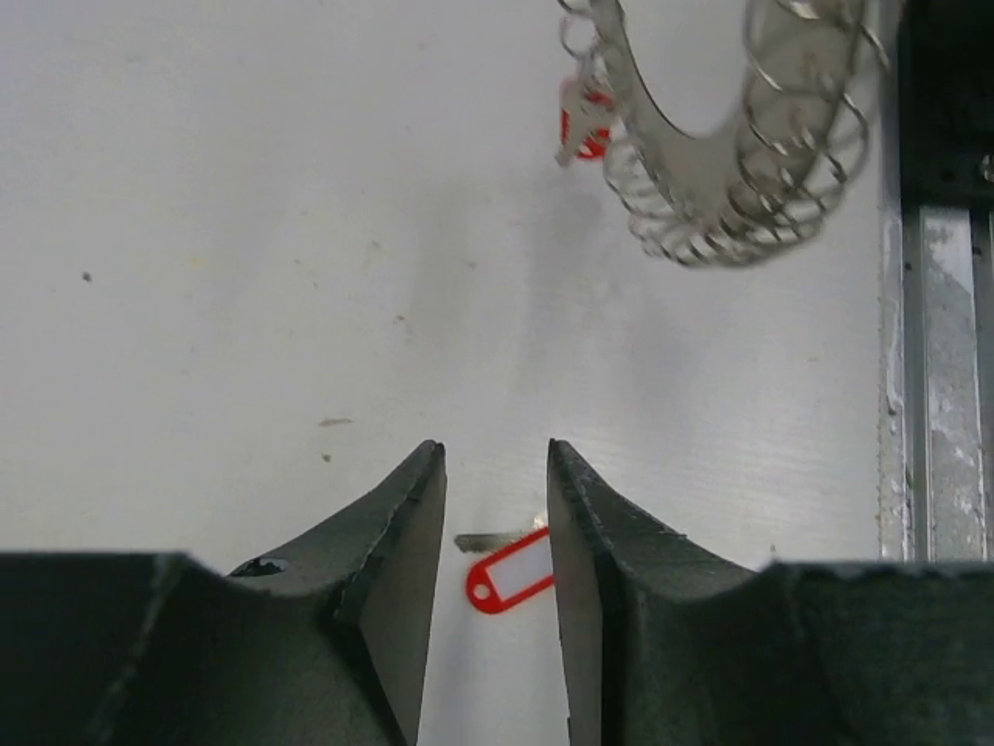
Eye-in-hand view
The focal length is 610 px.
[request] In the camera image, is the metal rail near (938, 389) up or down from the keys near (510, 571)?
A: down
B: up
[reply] B: up
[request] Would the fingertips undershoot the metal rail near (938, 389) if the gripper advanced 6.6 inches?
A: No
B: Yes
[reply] A: No
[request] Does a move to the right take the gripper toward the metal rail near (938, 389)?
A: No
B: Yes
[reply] B: Yes
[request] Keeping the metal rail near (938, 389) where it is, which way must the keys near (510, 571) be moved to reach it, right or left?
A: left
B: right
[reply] B: right
